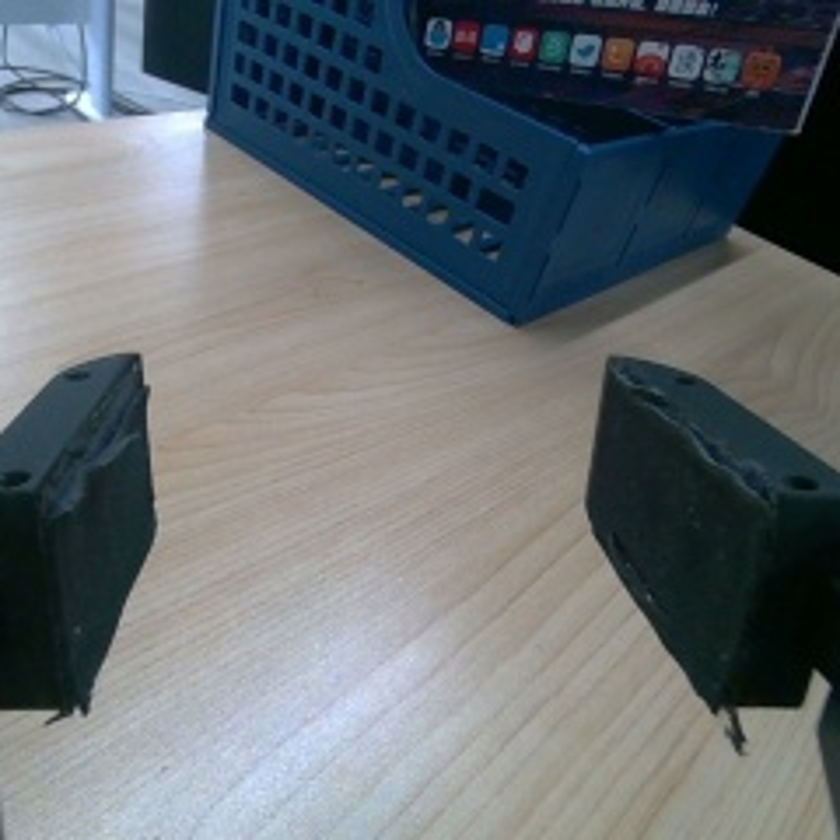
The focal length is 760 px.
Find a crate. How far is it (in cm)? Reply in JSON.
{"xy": [533, 215], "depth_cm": 34.0}
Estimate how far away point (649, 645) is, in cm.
23.5
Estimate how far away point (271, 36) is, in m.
0.426
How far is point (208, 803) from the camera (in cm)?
17.6
